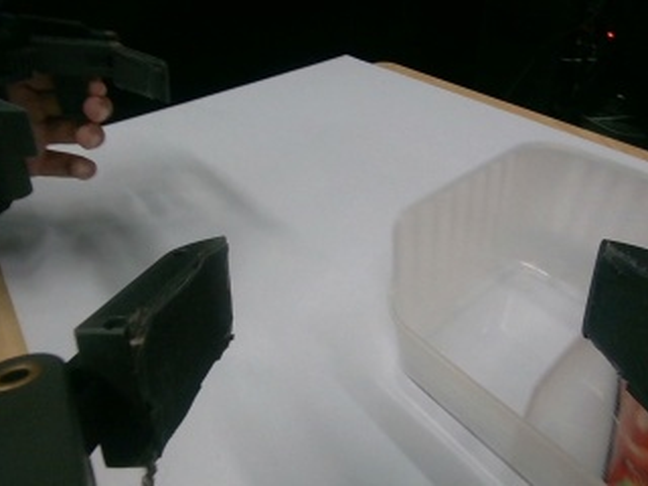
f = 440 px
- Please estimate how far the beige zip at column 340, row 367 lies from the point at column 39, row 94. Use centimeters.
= not visible
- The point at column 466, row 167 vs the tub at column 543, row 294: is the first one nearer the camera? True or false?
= false
